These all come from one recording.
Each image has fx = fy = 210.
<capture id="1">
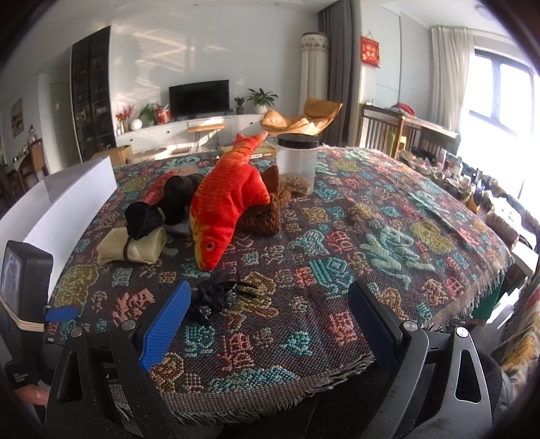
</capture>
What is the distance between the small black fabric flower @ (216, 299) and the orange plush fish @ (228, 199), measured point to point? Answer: around 5.0 inches
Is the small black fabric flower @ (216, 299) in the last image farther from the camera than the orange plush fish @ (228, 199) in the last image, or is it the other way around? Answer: the orange plush fish
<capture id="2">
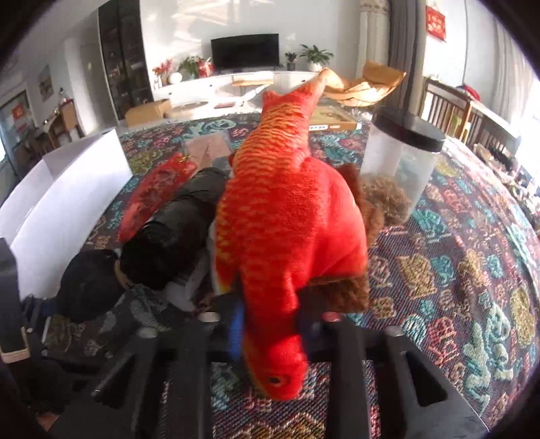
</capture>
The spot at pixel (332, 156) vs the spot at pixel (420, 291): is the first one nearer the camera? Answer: no
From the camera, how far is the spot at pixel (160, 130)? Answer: around 17.6 inches
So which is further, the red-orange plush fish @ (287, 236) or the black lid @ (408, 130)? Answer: the black lid
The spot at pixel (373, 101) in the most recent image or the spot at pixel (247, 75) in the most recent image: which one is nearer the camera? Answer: the spot at pixel (373, 101) in the most recent image
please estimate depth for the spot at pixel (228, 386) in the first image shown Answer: around 5.7 inches
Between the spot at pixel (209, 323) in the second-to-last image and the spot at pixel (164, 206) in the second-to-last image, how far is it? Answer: around 7.5 inches
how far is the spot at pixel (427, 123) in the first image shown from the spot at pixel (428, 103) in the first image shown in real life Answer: around 44.1 inches
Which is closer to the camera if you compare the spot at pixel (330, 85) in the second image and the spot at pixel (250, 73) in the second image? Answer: the spot at pixel (330, 85) in the second image
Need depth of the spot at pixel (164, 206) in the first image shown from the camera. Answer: around 11.5 inches
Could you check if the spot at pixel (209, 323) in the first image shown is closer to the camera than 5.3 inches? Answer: no
